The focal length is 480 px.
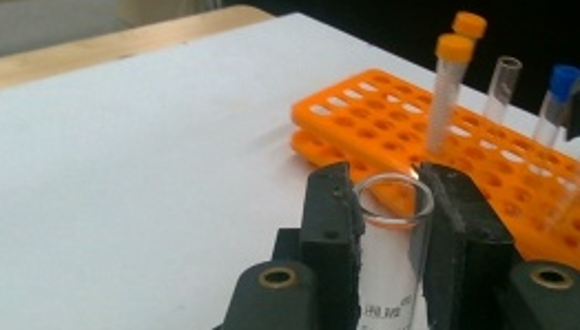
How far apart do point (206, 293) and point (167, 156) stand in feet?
0.46

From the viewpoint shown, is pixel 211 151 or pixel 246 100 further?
pixel 246 100

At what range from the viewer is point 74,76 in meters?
0.47

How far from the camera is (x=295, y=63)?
0.55 meters

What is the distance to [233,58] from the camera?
545 mm

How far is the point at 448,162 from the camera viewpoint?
1.085 ft

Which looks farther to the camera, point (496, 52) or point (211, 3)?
point (211, 3)

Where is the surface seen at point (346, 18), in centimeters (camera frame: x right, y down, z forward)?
(16.8, -42.2, 141.5)

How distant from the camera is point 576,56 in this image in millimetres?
958

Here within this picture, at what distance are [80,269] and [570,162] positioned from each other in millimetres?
348

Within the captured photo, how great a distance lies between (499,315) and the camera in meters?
0.07

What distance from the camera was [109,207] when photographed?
336 millimetres

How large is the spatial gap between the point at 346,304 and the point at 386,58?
1.787ft

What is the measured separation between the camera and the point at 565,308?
0.199 ft

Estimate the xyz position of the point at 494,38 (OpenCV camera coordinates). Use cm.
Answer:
(47.2, -29.0, 108.4)

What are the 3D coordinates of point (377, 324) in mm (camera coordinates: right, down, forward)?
(18, 32, 93)

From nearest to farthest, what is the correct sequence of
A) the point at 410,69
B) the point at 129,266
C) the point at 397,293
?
the point at 397,293 → the point at 129,266 → the point at 410,69

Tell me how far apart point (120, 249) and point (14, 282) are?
0.189ft

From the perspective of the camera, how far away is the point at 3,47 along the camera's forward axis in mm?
1914

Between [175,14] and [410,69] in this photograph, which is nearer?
[410,69]

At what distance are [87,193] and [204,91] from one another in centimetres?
17.1

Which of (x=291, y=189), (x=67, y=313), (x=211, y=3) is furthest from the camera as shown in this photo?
(x=211, y=3)

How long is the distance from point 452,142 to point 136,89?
0.29 m
